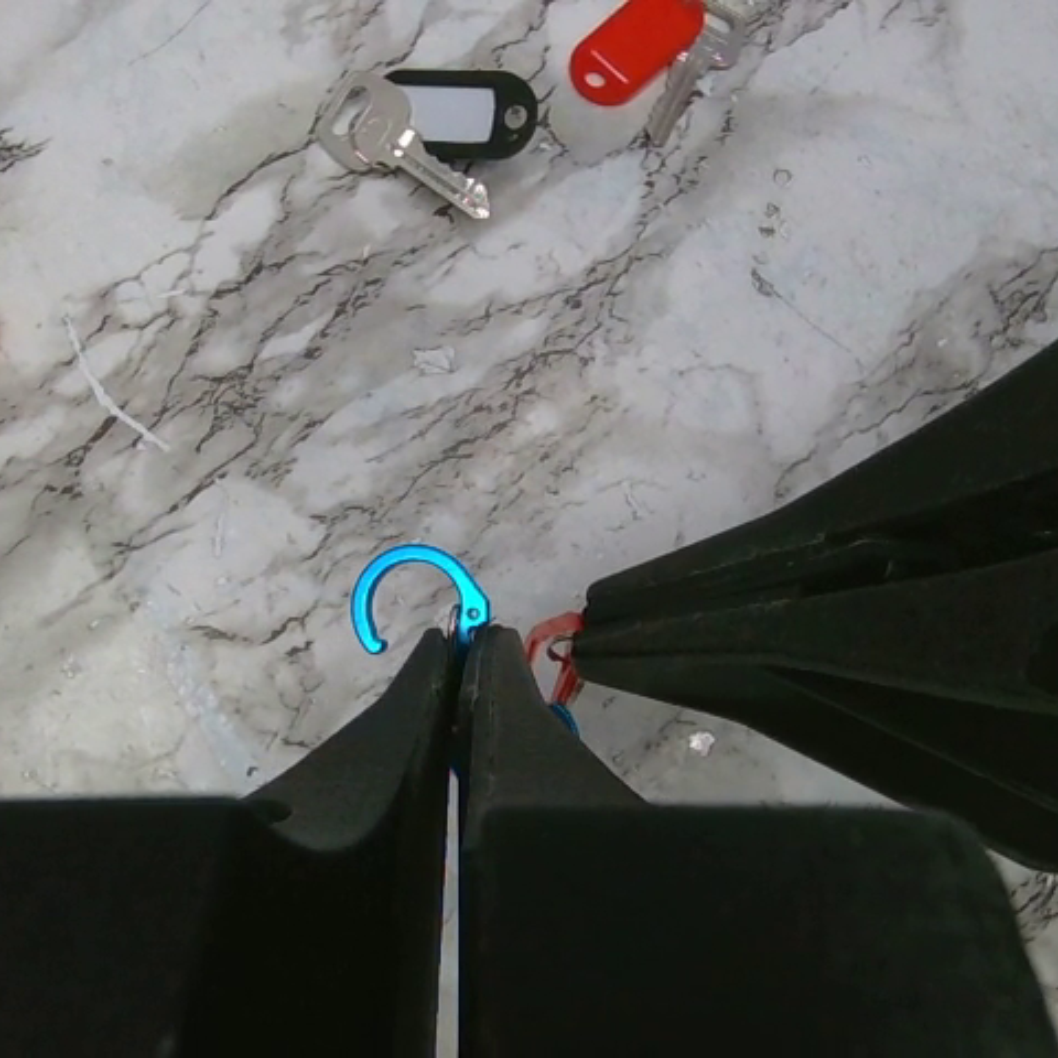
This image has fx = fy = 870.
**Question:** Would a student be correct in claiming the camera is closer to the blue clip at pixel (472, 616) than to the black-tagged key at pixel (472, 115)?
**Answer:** Yes

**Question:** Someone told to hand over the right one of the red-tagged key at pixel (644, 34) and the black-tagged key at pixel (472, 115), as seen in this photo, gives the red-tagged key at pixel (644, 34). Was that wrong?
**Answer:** No

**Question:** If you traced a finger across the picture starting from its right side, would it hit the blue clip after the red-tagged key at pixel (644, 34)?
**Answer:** Yes

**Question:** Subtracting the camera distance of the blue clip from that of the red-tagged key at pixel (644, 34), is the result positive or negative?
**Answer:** Positive

